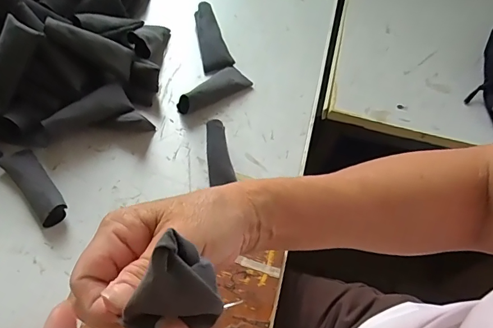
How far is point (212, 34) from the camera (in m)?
0.56
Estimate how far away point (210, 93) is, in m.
0.51
